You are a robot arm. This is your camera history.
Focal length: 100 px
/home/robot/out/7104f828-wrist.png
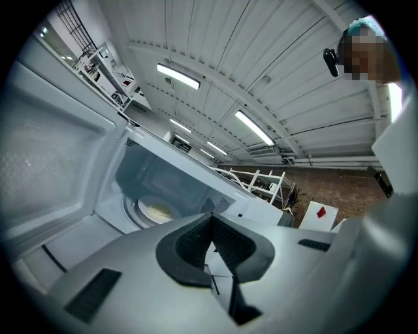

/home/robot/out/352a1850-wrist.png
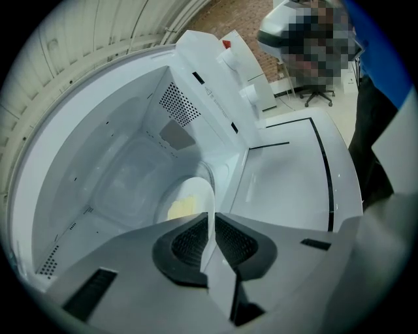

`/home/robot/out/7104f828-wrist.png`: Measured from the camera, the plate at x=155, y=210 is 0.24 m away.
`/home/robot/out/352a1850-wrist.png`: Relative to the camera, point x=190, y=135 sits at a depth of 0.18 m.
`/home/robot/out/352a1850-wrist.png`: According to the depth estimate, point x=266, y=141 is 0.20 m from the camera.
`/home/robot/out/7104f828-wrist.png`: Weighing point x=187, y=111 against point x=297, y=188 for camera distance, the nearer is point x=297, y=188.
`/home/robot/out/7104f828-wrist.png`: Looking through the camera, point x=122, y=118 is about 0.12 m away.
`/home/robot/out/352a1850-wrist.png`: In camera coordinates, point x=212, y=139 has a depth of 0.17 m.
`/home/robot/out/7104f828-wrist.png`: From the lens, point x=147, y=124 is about 3.53 m away.
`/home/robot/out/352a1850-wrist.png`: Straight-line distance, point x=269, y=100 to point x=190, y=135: 1.67 m.
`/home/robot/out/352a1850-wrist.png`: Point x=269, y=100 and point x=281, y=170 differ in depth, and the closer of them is point x=281, y=170.
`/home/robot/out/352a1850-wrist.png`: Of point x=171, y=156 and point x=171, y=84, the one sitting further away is point x=171, y=156.
